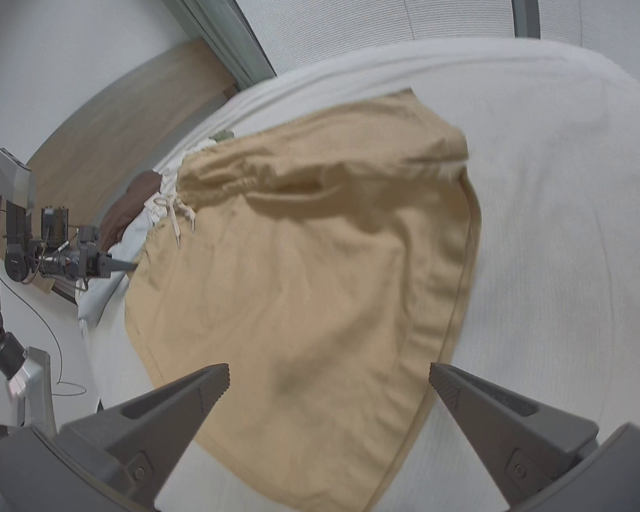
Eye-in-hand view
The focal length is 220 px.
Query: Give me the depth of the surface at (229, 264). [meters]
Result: 0.228 m
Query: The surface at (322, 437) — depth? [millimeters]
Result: 104 mm
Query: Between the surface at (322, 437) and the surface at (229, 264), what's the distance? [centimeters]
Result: 18.7 cm
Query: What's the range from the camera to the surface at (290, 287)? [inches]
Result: 6.9 in
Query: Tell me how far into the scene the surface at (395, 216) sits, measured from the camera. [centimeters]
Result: 15.4 cm
